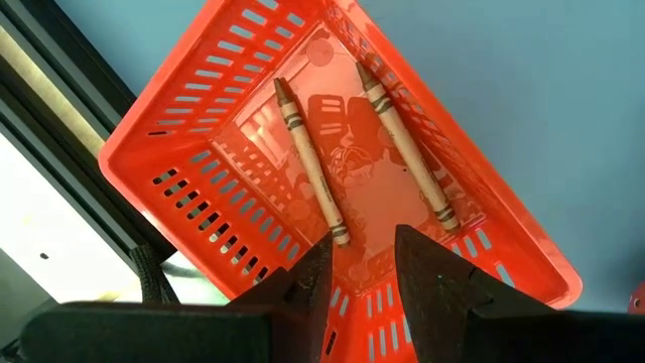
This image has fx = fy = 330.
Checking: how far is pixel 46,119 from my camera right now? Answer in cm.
18.7
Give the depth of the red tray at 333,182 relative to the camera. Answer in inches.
6.7
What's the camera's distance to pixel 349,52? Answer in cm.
14.7
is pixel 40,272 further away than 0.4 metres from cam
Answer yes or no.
No.
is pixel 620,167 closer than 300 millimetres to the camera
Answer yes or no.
Yes.
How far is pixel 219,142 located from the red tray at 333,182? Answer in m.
0.065
